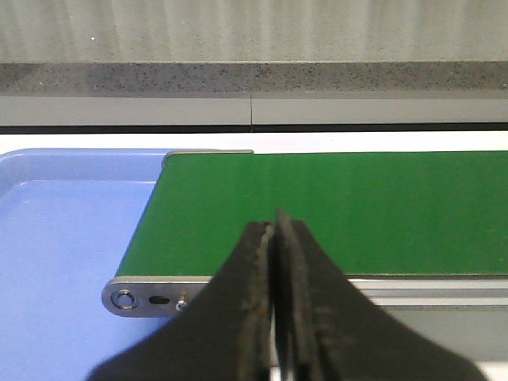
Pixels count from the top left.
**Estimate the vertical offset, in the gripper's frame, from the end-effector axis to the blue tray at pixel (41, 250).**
5.5 in down

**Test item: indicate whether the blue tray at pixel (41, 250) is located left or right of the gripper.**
left

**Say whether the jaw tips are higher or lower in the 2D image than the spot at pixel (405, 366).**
higher

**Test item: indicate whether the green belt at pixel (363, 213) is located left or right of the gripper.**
right

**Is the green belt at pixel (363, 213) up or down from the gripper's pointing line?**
down

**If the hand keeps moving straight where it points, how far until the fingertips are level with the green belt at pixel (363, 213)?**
about 6.9 in

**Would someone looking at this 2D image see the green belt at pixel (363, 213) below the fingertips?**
no

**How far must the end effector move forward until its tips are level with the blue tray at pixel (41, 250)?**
about 9.2 in

